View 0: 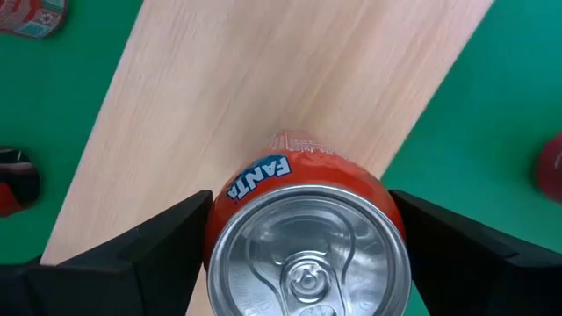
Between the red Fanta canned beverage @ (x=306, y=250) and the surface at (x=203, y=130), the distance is 143 mm.
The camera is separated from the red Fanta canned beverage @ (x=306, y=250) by 77 mm.
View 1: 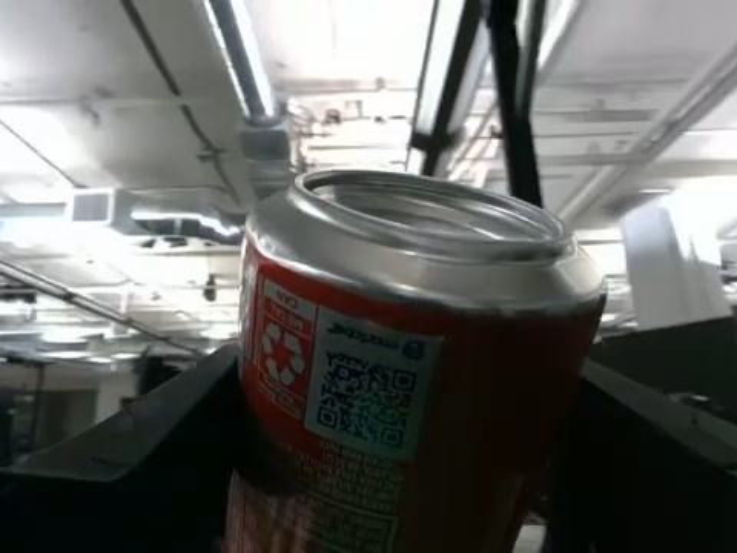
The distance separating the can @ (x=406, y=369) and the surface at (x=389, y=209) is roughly 37 mm.
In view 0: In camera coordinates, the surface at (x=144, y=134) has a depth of 204 mm.
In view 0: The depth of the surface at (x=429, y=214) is 83 mm.
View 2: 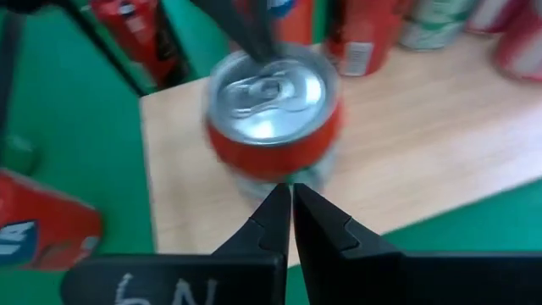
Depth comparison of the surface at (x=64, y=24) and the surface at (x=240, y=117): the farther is the surface at (x=64, y=24).
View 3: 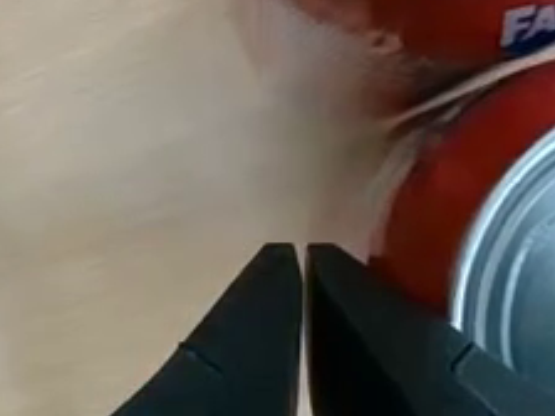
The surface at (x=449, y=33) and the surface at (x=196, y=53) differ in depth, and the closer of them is the surface at (x=449, y=33).
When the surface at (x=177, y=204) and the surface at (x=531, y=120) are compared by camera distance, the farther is the surface at (x=177, y=204).
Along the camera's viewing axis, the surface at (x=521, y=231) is 92 mm out.
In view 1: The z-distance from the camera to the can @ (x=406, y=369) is 71 mm.
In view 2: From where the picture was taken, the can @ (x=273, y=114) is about 108 mm away.
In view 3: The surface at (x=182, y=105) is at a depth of 206 mm.
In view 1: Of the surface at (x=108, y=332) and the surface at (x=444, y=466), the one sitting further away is the surface at (x=108, y=332).
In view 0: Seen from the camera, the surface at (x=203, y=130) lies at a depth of 200 mm.
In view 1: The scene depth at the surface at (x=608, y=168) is 3504 mm.
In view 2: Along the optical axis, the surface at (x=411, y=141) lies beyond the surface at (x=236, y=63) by 114 mm.
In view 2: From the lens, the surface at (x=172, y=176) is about 237 mm away.
